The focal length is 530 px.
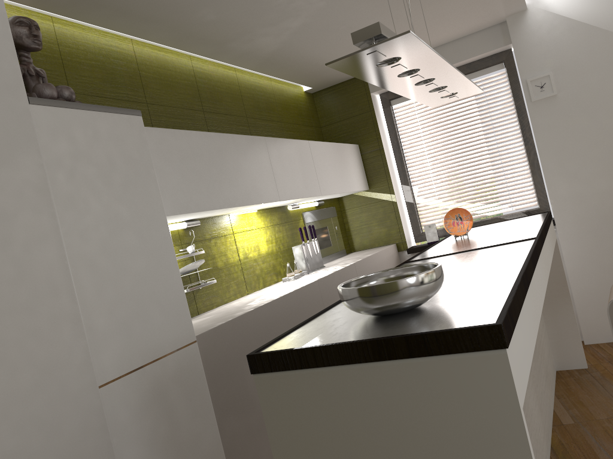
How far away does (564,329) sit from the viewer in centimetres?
376

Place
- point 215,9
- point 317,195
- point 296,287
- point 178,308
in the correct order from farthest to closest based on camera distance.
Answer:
point 317,195 → point 296,287 → point 215,9 → point 178,308

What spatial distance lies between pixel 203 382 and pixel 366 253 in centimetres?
253

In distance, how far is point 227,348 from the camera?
2.45 meters

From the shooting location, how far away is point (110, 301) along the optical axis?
193 centimetres

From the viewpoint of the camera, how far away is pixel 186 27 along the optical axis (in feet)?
9.67

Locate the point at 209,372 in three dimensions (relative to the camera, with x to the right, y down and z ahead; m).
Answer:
(-0.42, 0.62, 2.31)

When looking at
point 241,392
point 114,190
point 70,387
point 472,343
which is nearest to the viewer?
point 472,343

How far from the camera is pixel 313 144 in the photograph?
4.07m

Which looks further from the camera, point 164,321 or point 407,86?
point 407,86

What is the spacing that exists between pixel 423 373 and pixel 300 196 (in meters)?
2.58

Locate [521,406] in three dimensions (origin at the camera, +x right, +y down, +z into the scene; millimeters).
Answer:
(461, 379, 1138)

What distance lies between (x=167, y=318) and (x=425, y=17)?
282cm

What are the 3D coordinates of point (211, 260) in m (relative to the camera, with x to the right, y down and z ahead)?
(-0.58, 0.19, 3.23)

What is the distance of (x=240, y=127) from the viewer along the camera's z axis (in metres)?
3.84

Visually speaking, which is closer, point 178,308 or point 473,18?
point 178,308

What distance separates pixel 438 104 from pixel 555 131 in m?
1.33

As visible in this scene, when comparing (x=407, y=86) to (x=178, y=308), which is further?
(x=407, y=86)

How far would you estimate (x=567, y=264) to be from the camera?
4193 mm

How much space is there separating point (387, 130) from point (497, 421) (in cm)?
419

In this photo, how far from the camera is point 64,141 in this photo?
1.90 meters

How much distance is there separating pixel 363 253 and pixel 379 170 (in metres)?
0.82

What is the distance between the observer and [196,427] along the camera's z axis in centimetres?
217
